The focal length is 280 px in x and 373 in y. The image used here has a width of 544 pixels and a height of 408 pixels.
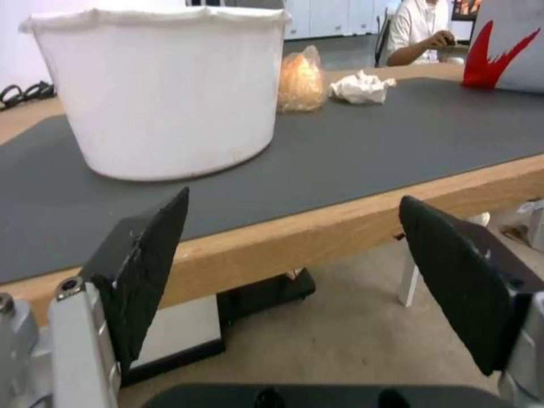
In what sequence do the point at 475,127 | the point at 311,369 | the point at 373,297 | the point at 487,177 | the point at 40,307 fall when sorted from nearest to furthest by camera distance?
1. the point at 40,307
2. the point at 487,177
3. the point at 475,127
4. the point at 311,369
5. the point at 373,297

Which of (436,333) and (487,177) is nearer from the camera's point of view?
(487,177)

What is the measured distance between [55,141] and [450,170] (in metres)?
0.411

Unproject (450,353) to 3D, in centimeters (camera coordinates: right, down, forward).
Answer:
(67.1, 41.9, 102.0)

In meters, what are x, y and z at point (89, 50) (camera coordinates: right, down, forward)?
(-0.119, -0.076, 0.178)

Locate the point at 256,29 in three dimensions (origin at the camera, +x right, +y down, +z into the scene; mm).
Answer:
(-11, -98, 203)

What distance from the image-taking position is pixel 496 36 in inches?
18.54

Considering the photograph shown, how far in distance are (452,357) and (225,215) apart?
116.0cm

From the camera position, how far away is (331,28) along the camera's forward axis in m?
2.902

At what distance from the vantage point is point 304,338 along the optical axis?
1125mm

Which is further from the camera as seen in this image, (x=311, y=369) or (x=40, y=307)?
(x=311, y=369)

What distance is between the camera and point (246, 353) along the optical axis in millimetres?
1079

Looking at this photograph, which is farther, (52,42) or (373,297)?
(373,297)

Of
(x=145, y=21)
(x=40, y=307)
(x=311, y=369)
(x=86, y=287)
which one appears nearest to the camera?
(x=86, y=287)

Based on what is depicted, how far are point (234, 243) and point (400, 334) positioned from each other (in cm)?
115.4

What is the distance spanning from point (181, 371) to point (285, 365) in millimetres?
398

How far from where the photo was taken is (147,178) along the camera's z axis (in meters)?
0.218

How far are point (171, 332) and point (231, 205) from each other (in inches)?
39.81

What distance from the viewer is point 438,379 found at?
3.124 ft

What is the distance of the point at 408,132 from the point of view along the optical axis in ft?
1.021

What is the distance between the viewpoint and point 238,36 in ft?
0.637

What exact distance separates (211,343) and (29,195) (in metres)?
0.977

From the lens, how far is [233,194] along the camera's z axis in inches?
8.18
